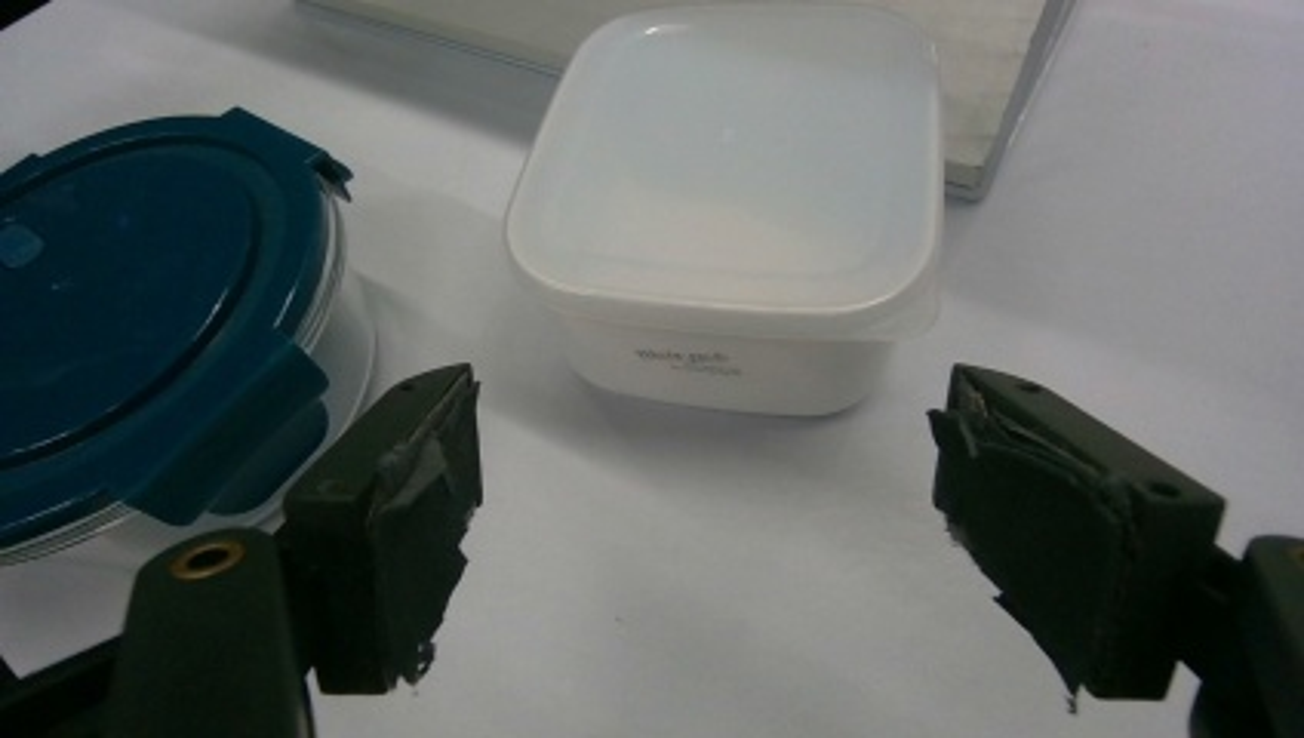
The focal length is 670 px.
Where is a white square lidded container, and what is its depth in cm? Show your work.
Location: (733, 198)
Opposite edges: (508, 207), (942, 207)
Apparent size = 942 - 508 = 434 px
Physical size: about 11.2 cm
Depth = focal length * physical size / apparent size = 670 * 11.2 / 434 = 17.3 cm
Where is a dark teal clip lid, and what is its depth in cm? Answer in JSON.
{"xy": [139, 290], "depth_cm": 18.0}
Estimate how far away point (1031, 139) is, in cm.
25.5
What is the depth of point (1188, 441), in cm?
19.0
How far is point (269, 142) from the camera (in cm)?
20.8
